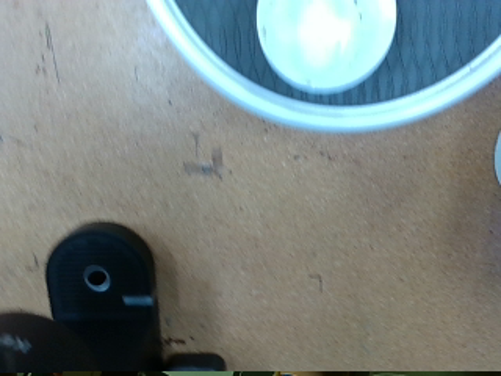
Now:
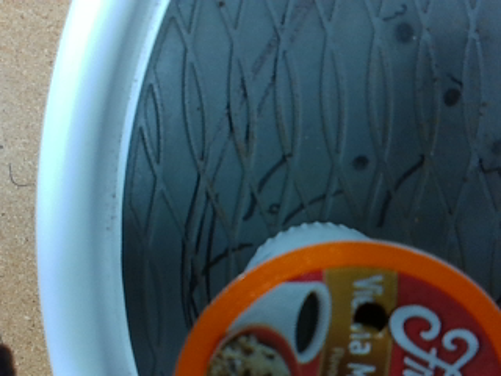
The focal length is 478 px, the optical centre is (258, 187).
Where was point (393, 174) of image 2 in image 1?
out of view
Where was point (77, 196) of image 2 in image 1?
out of view
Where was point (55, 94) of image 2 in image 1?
out of view
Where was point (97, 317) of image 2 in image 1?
out of view
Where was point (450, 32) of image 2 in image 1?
out of view
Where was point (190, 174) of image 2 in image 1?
out of view
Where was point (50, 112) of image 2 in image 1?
out of view
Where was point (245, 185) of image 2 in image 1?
out of view
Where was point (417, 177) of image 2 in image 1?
out of view
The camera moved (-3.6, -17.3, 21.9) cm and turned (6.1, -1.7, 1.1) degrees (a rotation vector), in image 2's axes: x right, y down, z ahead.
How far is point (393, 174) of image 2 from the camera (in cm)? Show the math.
Match in image 1: out of view, so can't triangulate
Depth by eye: about 10.6 cm
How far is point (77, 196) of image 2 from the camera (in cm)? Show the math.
Match in image 1: out of view, so can't triangulate
Depth by eye: about 10.1 cm
